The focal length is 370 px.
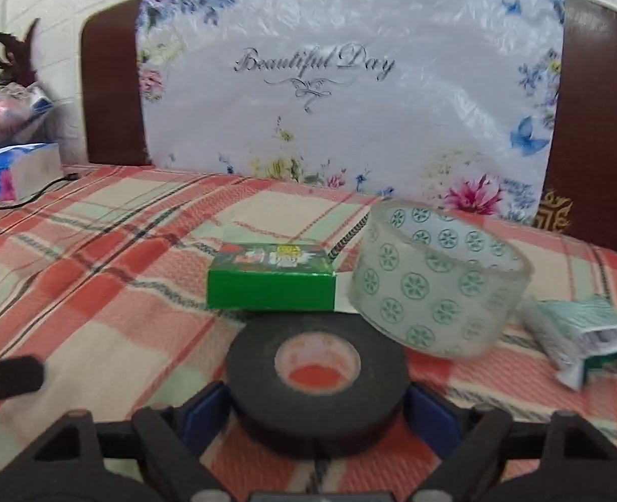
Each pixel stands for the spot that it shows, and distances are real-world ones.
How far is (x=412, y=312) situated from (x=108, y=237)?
0.239m

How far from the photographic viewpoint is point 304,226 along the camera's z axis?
27.6cm

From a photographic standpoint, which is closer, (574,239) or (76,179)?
(574,239)

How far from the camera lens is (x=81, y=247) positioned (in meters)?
0.260

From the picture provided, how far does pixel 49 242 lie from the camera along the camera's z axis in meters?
0.270

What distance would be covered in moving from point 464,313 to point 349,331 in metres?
0.049

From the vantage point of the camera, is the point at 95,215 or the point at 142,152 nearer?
the point at 95,215

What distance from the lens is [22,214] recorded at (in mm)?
334

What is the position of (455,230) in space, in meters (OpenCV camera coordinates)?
(0.082, -0.013, 0.199)

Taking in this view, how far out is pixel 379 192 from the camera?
36.5cm

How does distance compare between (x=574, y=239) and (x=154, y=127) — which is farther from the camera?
(x=154, y=127)

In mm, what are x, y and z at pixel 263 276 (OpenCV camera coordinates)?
(-20, 11, 161)

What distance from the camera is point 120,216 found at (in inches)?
12.03

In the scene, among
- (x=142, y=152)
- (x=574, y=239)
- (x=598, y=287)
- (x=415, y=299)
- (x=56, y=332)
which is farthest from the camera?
(x=142, y=152)

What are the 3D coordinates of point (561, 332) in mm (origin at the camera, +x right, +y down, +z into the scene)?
(124, 36, 151)

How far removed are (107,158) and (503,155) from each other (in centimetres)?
52.6

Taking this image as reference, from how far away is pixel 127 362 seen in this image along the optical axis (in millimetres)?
159

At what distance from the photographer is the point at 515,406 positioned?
0.137 m

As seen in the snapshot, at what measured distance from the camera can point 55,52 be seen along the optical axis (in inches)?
18.99

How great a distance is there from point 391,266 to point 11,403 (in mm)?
195

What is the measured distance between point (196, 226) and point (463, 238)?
0.613ft

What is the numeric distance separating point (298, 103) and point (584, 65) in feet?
0.901

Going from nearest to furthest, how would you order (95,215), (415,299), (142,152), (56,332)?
(415,299) < (56,332) < (95,215) < (142,152)
